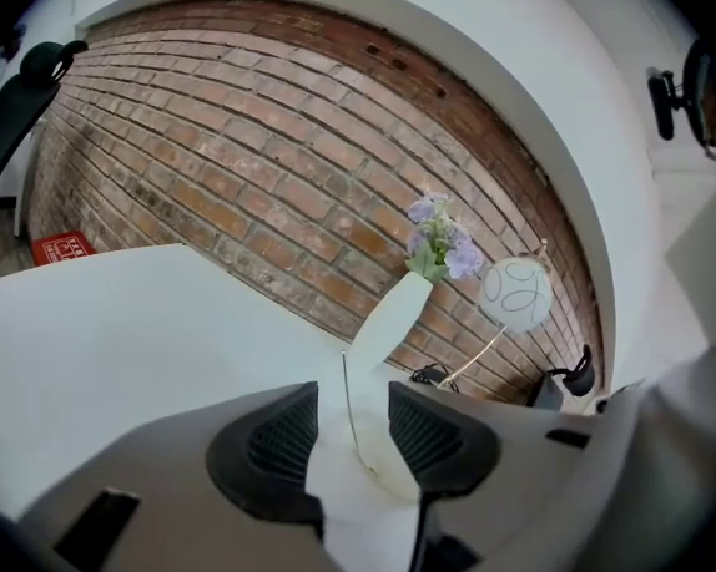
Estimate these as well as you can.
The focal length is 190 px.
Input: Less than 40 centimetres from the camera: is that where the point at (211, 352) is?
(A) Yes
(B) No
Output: (A) Yes
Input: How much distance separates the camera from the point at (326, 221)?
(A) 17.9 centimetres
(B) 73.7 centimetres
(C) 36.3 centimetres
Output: (C) 36.3 centimetres
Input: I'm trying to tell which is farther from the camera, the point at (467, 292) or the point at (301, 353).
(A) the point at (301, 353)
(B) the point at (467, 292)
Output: (B) the point at (467, 292)
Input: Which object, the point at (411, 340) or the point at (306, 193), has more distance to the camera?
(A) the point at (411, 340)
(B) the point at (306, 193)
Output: (A) the point at (411, 340)
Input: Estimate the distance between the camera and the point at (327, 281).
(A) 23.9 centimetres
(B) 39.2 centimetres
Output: (B) 39.2 centimetres
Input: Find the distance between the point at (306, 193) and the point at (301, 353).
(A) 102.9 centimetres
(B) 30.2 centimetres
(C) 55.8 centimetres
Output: (B) 30.2 centimetres
